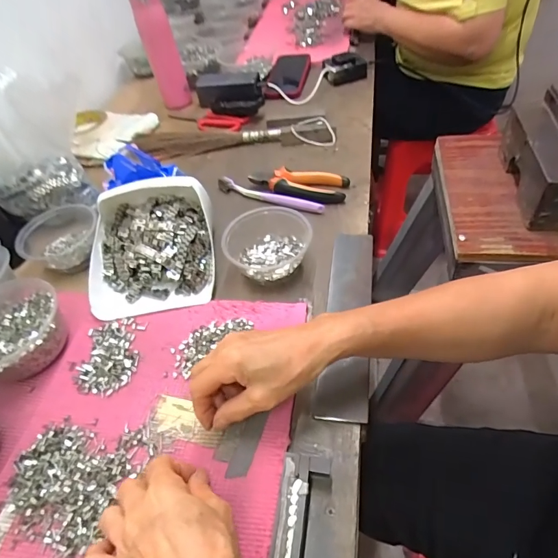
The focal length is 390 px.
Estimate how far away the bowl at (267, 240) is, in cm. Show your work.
Opposite edges: (220, 242), (311, 242)
True span parallel to the image plane: about 11.4 cm
Span in pixels = 311 - 220 = 91 px
Depth = focal length * true span / span in pixels = 390 * 11.4 / 91 = 48.9 cm
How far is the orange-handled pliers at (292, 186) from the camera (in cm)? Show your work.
Opposite edges: (249, 175), (345, 197)
True span parallel to the image plane: about 14.9 cm
Span in pixels = sqrt((345 - 249)^2 + (197 - 175)^2) = 98 px
Depth = focal length * true span / span in pixels = 390 * 14.9 / 98 = 59.3 cm
